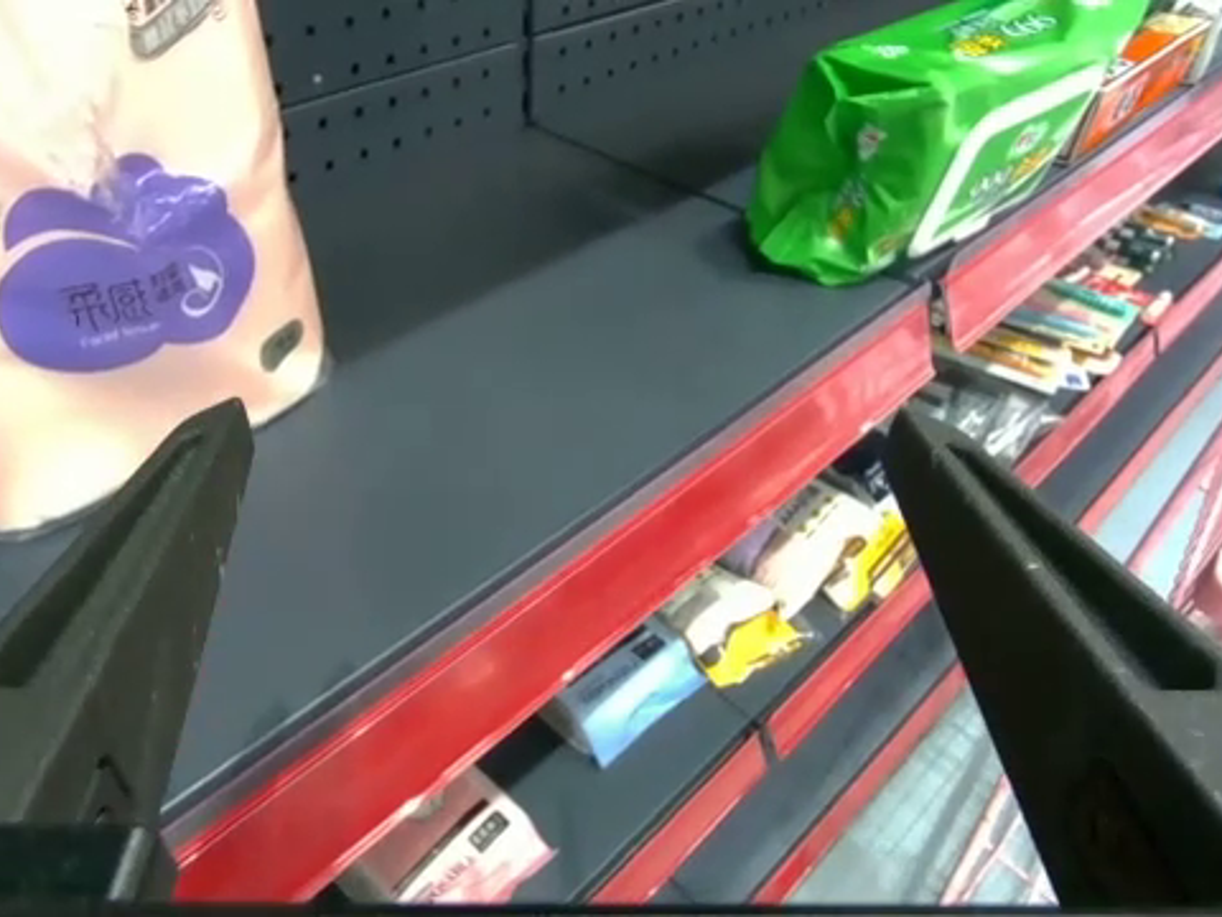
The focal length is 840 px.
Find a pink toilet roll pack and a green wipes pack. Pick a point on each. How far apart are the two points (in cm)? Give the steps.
Pink toilet roll pack: at (54, 255), depth ≈ 25.8 cm
Green wipes pack: at (948, 141), depth ≈ 36.1 cm
Offset in the image plane ≈ 33.9 cm
Depth offset = 36.1 − 25.8 = 10.3 cm
Straight-line distance = √(offset in the image plane² + depth offset²) = √(33.9² + 10.3²) = 35.4 cm
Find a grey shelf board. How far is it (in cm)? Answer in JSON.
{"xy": [538, 383], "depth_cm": 36.6}
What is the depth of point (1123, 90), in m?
0.520
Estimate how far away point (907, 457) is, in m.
0.123
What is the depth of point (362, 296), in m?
0.427
